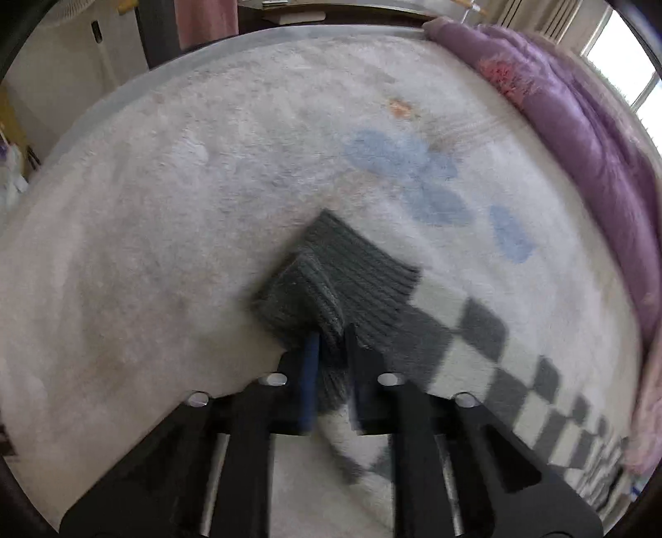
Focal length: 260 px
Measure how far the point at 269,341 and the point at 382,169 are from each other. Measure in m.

0.135 m

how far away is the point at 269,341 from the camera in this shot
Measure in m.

0.125 m

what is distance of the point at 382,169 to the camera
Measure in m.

0.169 m

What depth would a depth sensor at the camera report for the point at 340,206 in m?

0.155 m

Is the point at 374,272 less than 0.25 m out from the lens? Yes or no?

yes

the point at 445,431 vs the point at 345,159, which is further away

the point at 345,159

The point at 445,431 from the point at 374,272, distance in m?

0.095 m

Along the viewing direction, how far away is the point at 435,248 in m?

0.154 m

